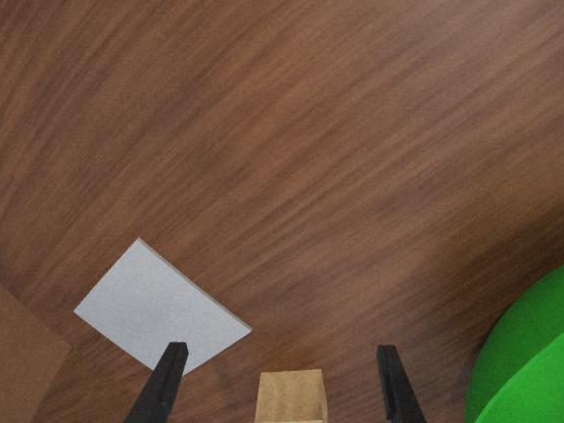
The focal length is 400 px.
i need the depth for the cube located at 292,412
In centimetres, please. Number only.
=> 17.9
What distance is point 251,233 from the camera at? In centimetres, please. Number only.
=> 16.5
Could you estimate how much farther point 96,416 is from the camera than the tile located at 157,311? In centimetres, please. Number only.
=> 172.3
How far apart, point to point, are the cube located at 292,412 and point 485,395? In centimetres, please. Number only.
=> 9.3
How much distance separates the camera from point 386,422? In centimetres, please. Number only.
=> 22.5
Which is nearest the camera out of point 142,18 and point 474,230?
=> point 142,18
What is the distance between the camera and point 485,395? In centimetres, please. Number only.
=> 12.9
